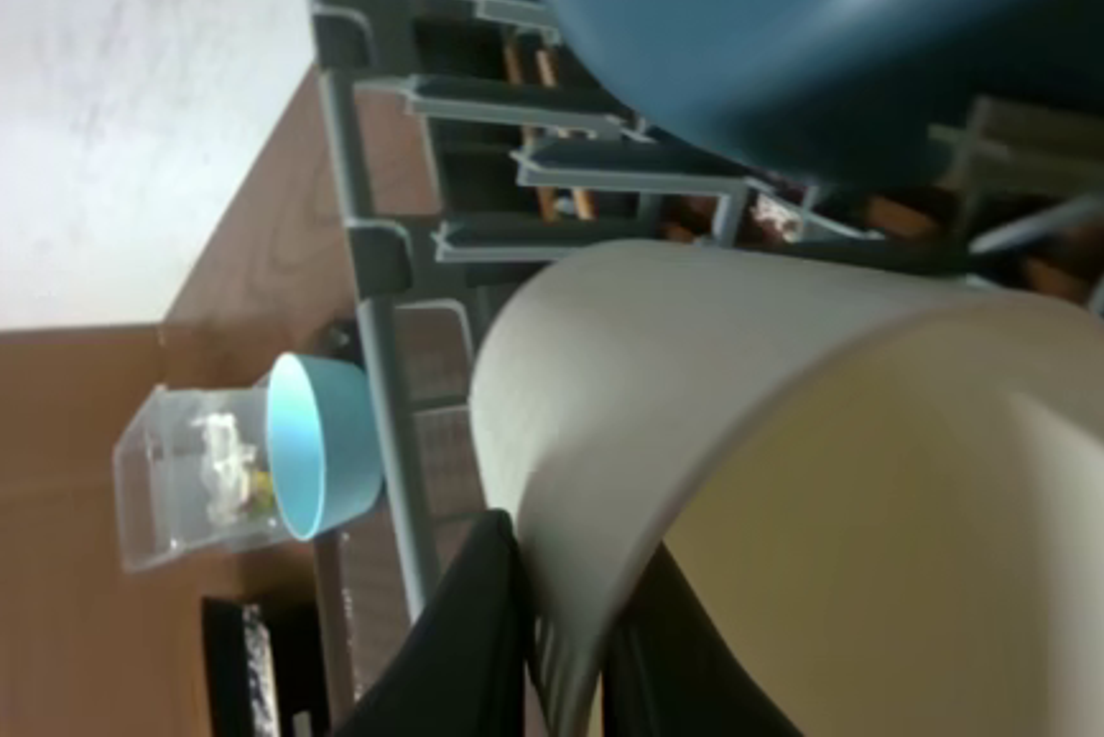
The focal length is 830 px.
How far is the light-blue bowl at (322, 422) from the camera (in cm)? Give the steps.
Actual size ~ 10.5 cm
Edge pixels: (309, 357), (334, 526)
Size in pixels = sqrt((334 - 309)**2 + (526 - 357)**2) = 171 px
Distance = focal length * actual size / size in pixels = 830 * 10.5 / 171 = 51.0 cm
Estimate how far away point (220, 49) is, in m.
0.591
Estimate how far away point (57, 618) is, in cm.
107.5
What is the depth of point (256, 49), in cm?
60.0
